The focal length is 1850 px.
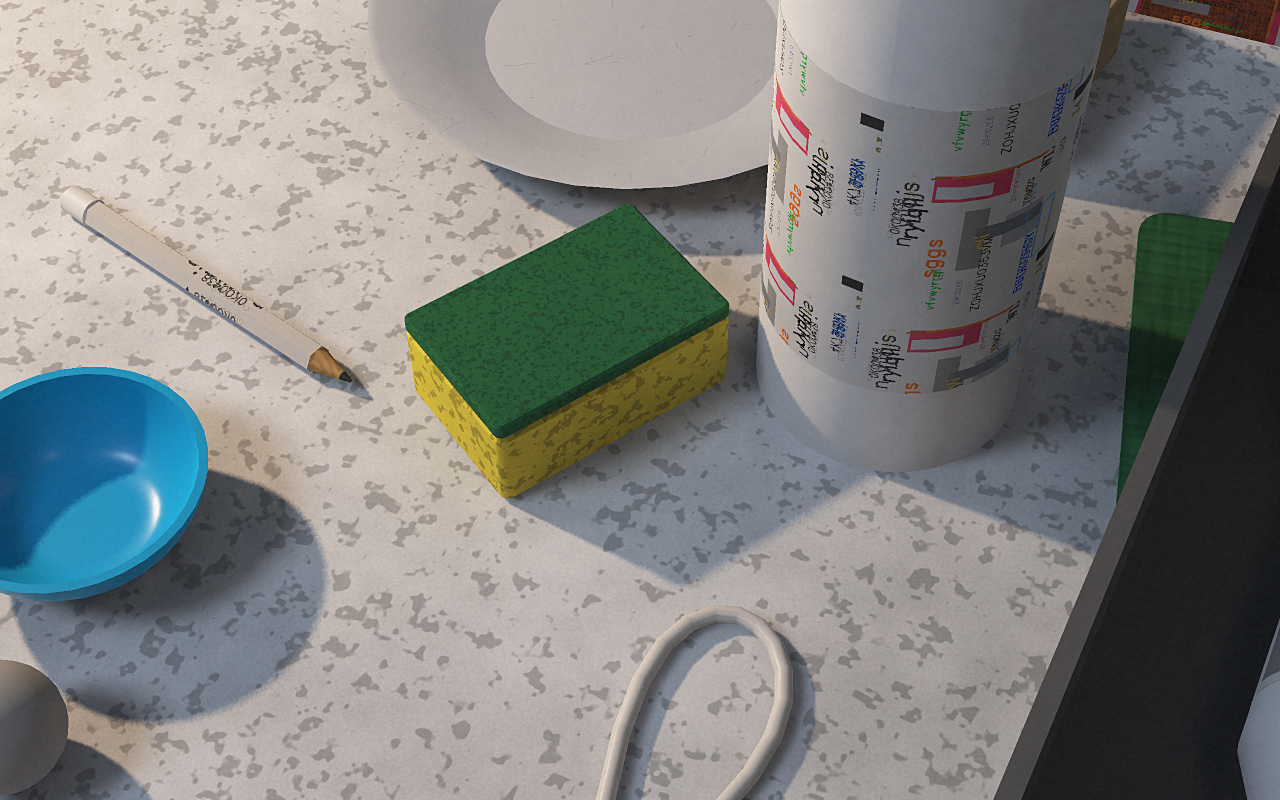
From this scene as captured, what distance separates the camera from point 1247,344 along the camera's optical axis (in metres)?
0.622

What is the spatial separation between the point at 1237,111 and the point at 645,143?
0.742 ft

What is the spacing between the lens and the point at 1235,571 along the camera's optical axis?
0.564 metres

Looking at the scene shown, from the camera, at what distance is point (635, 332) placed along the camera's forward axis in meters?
0.582

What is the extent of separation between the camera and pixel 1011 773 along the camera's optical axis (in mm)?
443

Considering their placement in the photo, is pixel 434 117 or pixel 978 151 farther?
pixel 434 117

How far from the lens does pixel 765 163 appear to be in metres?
0.654

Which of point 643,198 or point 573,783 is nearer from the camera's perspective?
point 573,783

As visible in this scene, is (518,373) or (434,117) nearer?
(518,373)

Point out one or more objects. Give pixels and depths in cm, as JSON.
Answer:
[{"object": "pencil", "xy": [201, 283], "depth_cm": 63.5}, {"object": "sponge", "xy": [568, 348], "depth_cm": 57.8}]

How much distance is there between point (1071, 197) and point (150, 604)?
0.353 metres

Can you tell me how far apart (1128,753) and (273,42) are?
16.74 inches

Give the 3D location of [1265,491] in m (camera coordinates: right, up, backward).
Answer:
(0.198, -0.029, -0.583)

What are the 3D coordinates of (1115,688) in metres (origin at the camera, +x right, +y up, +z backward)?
(0.139, -0.084, -0.539)

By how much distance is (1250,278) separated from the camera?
2.085 ft

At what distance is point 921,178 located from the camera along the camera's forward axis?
0.494 m

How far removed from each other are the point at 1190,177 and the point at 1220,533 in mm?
164

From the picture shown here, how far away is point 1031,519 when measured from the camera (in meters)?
0.583
